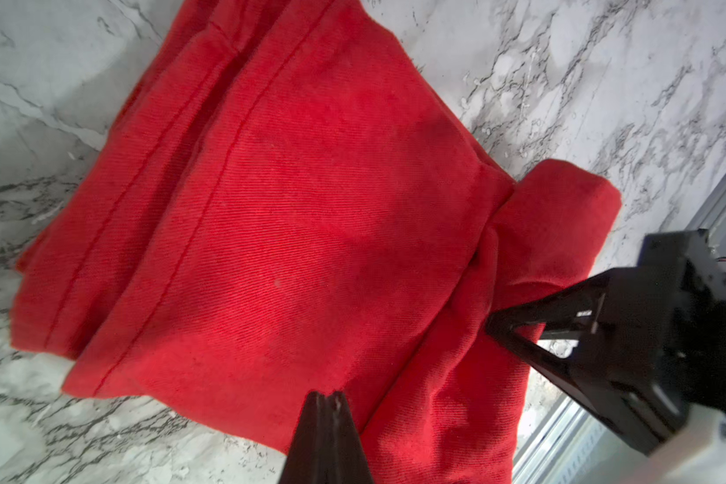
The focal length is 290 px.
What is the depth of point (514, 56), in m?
0.229
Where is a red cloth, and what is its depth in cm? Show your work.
Pixel: (291, 239)
Endpoints: (241, 435), (395, 38)
Span in pixels = √((395 − 241)² + (435 − 38)²) = 426 px
True span ≈ 22.0 cm
Distance from the camera = focal length × true span / span in pixels = 290 × 22.0 / 426 = 15.0 cm
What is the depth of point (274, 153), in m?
0.138
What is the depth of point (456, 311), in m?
0.182
